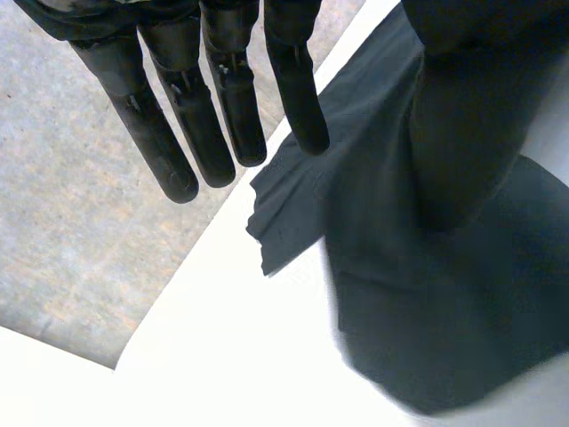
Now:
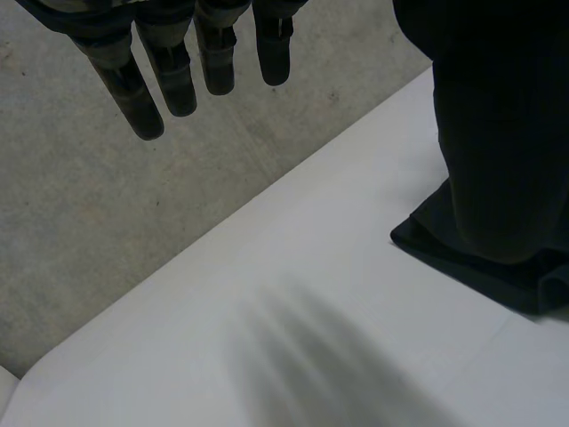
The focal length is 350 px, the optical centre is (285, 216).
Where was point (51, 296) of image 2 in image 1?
[112, 293]
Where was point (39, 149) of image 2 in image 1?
[51, 163]
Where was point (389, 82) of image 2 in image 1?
out of view
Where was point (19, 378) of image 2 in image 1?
[113, 369]
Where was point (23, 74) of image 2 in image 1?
[9, 96]
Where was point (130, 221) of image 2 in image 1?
[156, 204]
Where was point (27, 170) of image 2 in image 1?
[48, 186]
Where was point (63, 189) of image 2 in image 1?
[86, 193]
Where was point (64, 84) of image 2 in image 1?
[48, 93]
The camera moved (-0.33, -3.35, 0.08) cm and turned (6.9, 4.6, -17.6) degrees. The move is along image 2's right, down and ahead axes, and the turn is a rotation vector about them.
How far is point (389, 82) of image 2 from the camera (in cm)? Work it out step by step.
Same point in image 1: out of view, so can't triangulate
Estimated depth ≈ 79.9 cm
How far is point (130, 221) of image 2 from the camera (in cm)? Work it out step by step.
Same point in image 1: (156, 204)
Lens distortion: small
Corrected for the turn = (156, 204) rotated by (-6.9, -4.6, 17.6) degrees = (128, 202)
Parallax in y = 202 − 221 = -19 px
Pixels from centre = 202 − 216 = -14 px
Depth = (focal length × move down − pixels from centre × move ahead) ÷ parallax = (350 × (-3.35) − (-14) × 0.08) ÷ (-19) = (-1172.5 − (-1.12)) ÷ (-19) = -1171.38 ÷ (-19) = 61.7 cm
